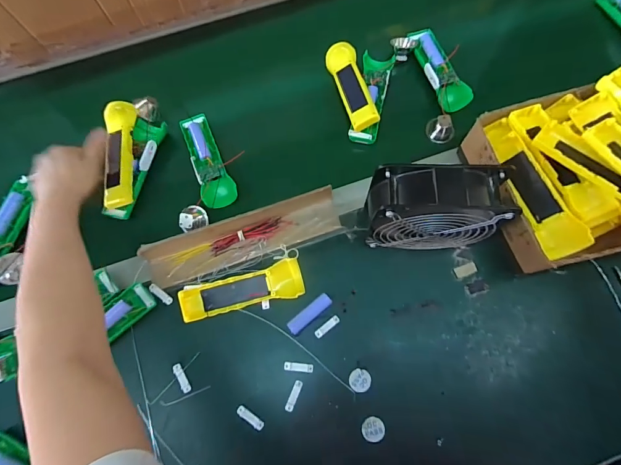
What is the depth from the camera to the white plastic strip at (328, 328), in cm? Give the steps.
Edges: (315, 336), (338, 317)
Actual size parallel to the image plane ≈ 4.0 cm
Size in the image = √((338 − 315)² + (336 − 317)²) = 30 px
Focal length ≈ 350 px
Distance from the camera = focal length × actual size / size in the image = 350 × 4.0 / 30 = 46.7 cm
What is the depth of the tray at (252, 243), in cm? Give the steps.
Edges: (148, 270), (336, 208)
Actual size parallel to the image plane ≈ 27.7 cm
Size in the image = √((336 − 148)² + (270 − 208)²) = 198 px
Distance from the camera = focal length × actual size / size in the image = 350 × 27.7 / 198 = 49.0 cm
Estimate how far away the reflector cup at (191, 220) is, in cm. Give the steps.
Edges: (178, 218), (208, 218)
Actual size parallel to the image plane ≈ 4.3 cm
Size in the image = 208 − 178 = 30 px
Distance from the camera = focal length × actual size / size in the image = 350 × 4.3 / 30 = 50.2 cm
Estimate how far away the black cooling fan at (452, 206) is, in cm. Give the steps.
Edges: (365, 208), (517, 208)
Actual size parallel to the image plane ≈ 18.9 cm
Size in the image = 517 − 365 = 152 px
Distance from the camera = focal length × actual size / size in the image = 350 × 18.9 / 152 = 43.5 cm
